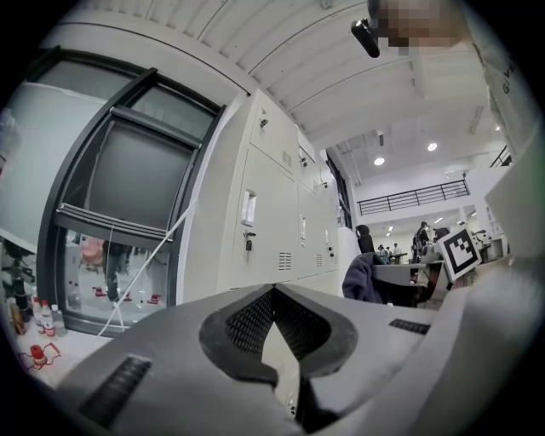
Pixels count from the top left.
Input: how far away is pixel (385, 240) from the camera in this shot
Report lengths in cm. Round it. Number only.
Output: 542
Input: Check: pixel (304, 173) nearer than 200 cm to camera?
Output: yep
Input: Find the difference in distance from the camera, pixel (266, 108) versus pixel (208, 217). Report lengths in cm. Round it. Number only.
Output: 12
Input: In three-dimensional space, how far apart are pixel (266, 108) and pixel (208, 217)? Report lengths in cm. Round it. Number only.
Output: 60
Input: what's the real distance pixel (347, 123) to pixel (385, 240)
Report lengths in cm. Round it. Number only.
Output: 677
Input: Please tell me whether pixel (363, 143) or pixel (232, 197) is farther from the camera.
Output: pixel (363, 143)
Input: Along the viewing direction, how far away is pixel (347, 123)? Report lengths in cm. Round it. Number only.
Output: 141
